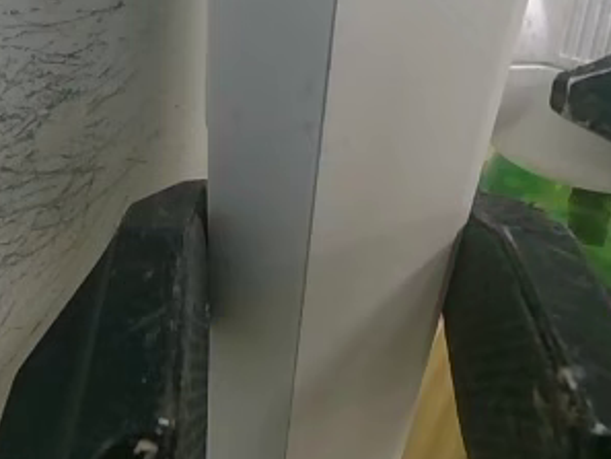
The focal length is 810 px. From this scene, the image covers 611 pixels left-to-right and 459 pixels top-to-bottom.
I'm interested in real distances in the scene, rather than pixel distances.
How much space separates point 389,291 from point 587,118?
0.044 meters

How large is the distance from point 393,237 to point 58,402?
0.036 m

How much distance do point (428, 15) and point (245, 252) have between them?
3.1 cm

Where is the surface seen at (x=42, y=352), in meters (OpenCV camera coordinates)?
(-0.022, 0.010, 0.069)

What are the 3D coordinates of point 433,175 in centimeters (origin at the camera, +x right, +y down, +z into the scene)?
(1.2, -0.5, 7.9)

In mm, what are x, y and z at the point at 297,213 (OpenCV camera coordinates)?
(-1, -2, 81)

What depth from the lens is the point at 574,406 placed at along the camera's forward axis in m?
0.065

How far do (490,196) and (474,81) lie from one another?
0.016 meters

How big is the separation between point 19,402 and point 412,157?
0.134 ft

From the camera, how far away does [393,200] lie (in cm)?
8.0

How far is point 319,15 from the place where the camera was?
6.9 centimetres

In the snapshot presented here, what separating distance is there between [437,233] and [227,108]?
0.98 inches

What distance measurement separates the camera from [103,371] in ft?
0.216

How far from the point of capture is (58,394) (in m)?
0.065

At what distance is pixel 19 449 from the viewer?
0.063 meters

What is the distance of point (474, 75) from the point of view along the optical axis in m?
0.074

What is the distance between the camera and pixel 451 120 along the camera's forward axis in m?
0.076

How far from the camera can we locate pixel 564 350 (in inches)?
2.65
